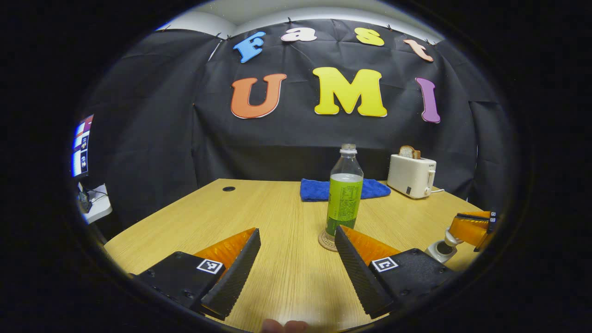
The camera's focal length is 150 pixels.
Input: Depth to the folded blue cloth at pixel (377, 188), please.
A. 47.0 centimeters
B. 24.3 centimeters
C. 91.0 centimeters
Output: A
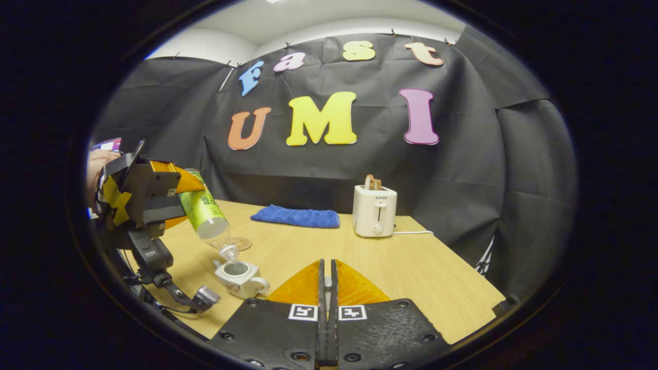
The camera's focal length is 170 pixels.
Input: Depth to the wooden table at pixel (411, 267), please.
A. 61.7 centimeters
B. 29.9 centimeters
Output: B
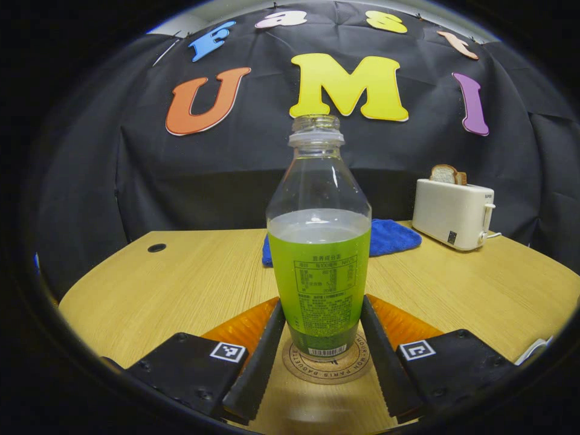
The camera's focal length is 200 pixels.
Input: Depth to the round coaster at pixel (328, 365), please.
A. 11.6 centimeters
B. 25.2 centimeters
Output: A
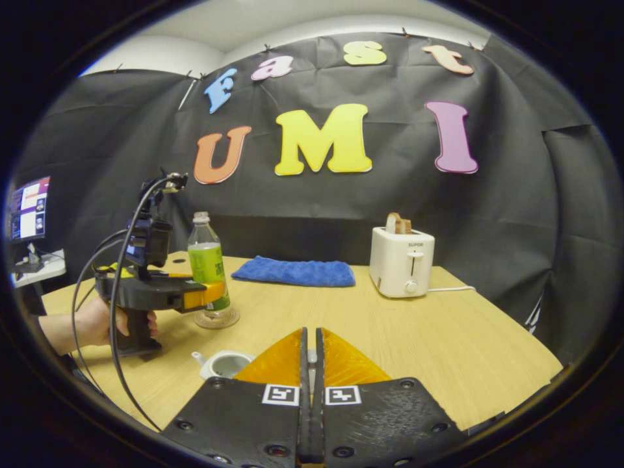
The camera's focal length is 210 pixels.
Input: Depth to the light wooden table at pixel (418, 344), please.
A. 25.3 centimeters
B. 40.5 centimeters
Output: A
